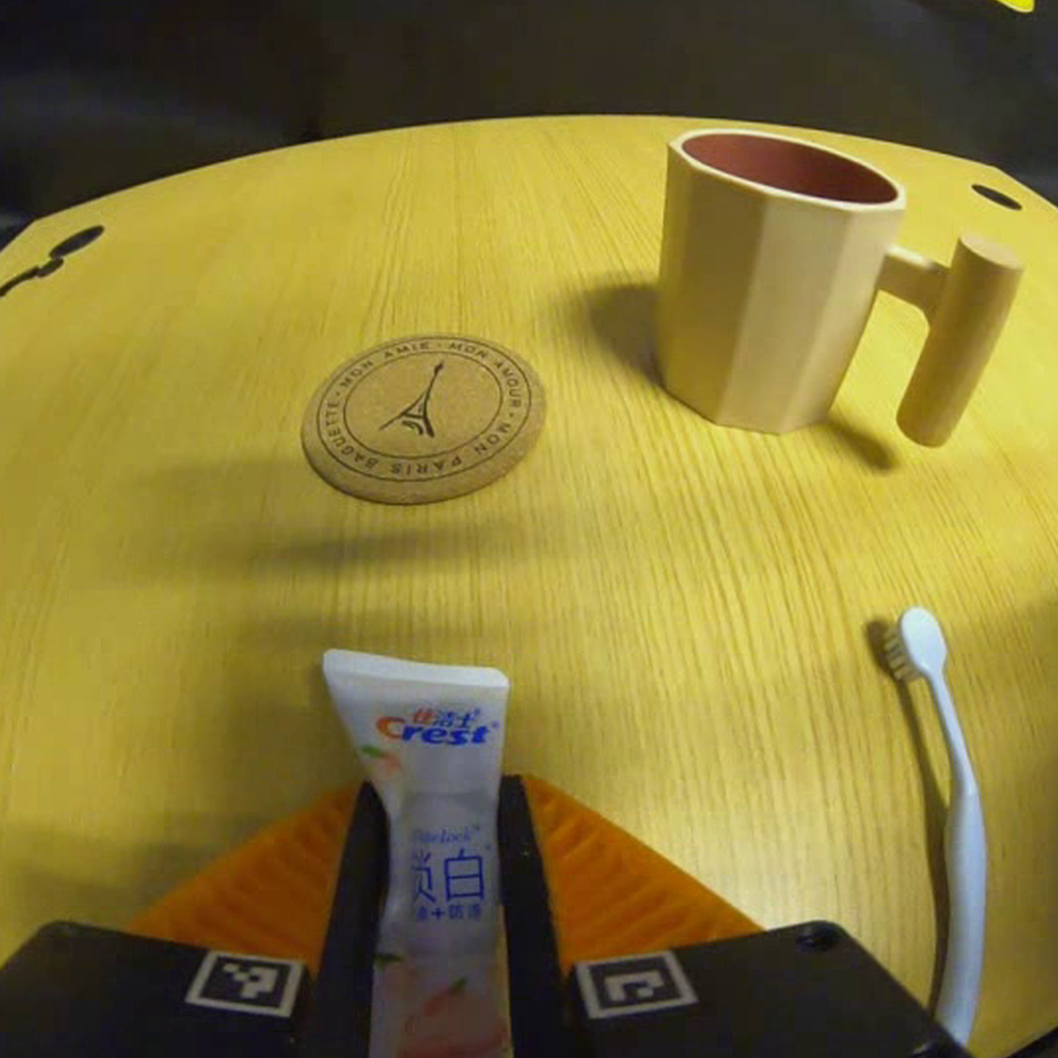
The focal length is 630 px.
**Question:** If detections are sorted by top-left-origin y in ascending order, which comes first, the toothpaste or the cup?
**Answer:** the cup

**Question:** To move the cup farther from the frame's centre, would a left or right pan of the camera help?
**Answer:** left

**Question:** With columns numbered from the right edge, is the column shift that would bring the cup to the centre negative or positive?
**Answer:** positive

